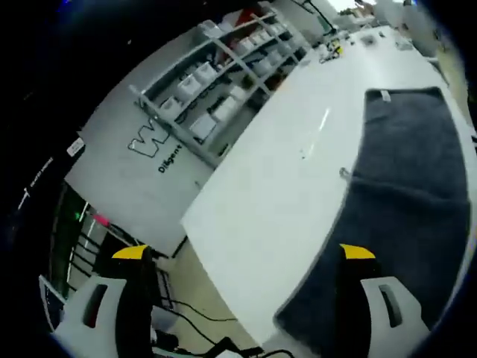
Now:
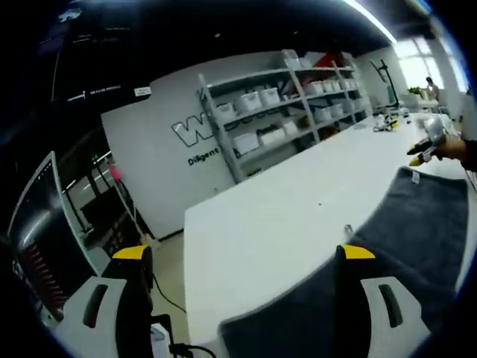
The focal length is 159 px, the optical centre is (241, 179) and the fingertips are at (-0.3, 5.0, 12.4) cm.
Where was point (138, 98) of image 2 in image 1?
[77, 155]
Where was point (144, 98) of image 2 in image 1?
[82, 151]
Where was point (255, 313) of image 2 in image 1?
[298, 291]
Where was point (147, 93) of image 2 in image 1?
[81, 146]
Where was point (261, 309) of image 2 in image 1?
[302, 284]
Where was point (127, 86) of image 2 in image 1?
[60, 152]
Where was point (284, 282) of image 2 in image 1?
[309, 248]
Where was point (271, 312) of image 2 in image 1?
[313, 283]
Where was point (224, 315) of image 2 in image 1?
[273, 307]
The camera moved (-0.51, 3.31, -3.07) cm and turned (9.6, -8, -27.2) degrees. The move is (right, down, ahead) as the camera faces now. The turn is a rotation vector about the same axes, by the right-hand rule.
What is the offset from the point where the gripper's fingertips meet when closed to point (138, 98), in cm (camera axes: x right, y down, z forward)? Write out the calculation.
Match in image 1: (77, 155)
Lens distortion: too large to triangulate
Depth by eye ≈ 18.5 cm
Right of the camera ≈ -16.1 cm
Down from the camera ≈ -12.5 cm
From the fingertips = (right, down, depth) - fingertips = (-16.1, -12.5, 18.5) - (-0.3, 5.0, 12.4) = (-15.8, -17.5, 6.1) cm
Between the fingers? no
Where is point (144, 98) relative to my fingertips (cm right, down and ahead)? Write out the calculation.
Match in image 1: (82, 151)
Lens distortion: too large to triangulate
Depth by eye ≈ 19.7 cm
Right of the camera ≈ -15.7 cm
Down from the camera ≈ -12.9 cm
From the fingertips = (right, down, depth) - fingertips = (-15.7, -12.9, 19.7) - (-0.3, 5.0, 12.4) = (-15.4, -17.9, 7.3) cm
Between the fingers? no
